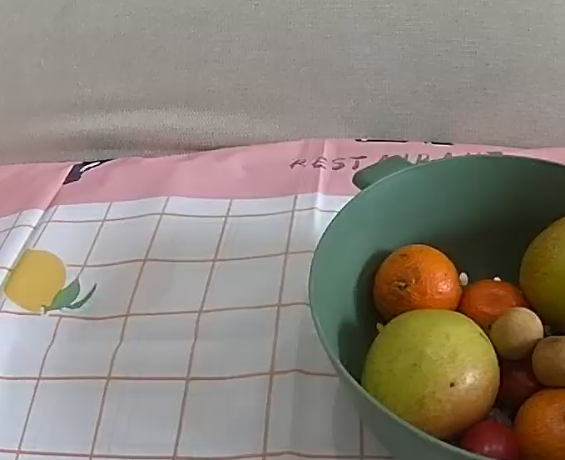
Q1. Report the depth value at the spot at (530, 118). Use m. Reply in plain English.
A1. The spot at (530, 118) sits 0.522 m from the camera.

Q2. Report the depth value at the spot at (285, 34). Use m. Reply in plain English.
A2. The spot at (285, 34) sits 0.531 m from the camera.

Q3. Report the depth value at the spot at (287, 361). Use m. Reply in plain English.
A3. The spot at (287, 361) sits 0.333 m from the camera.

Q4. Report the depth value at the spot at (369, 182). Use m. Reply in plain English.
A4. The spot at (369, 182) sits 0.320 m from the camera.

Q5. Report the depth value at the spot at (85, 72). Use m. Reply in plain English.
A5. The spot at (85, 72) sits 0.566 m from the camera.

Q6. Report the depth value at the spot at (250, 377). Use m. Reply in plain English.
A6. The spot at (250, 377) sits 0.329 m from the camera.

